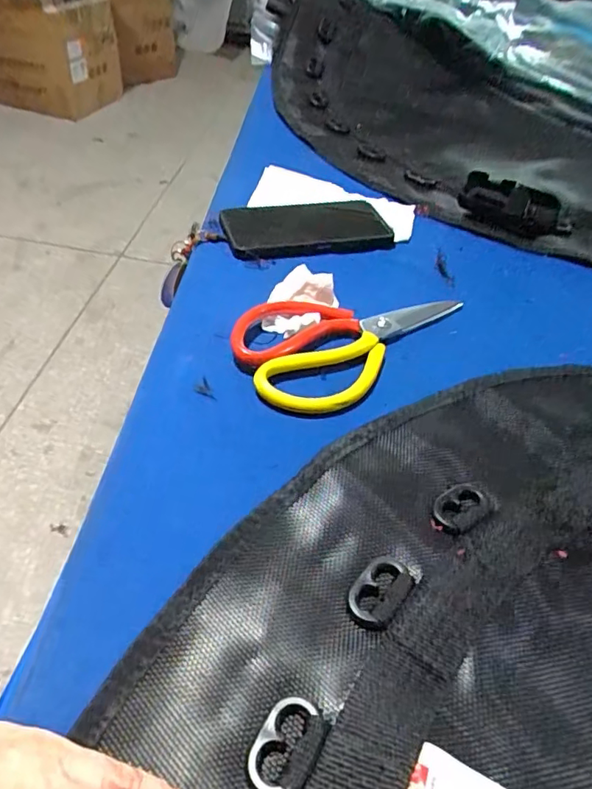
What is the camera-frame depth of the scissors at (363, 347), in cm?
42.6
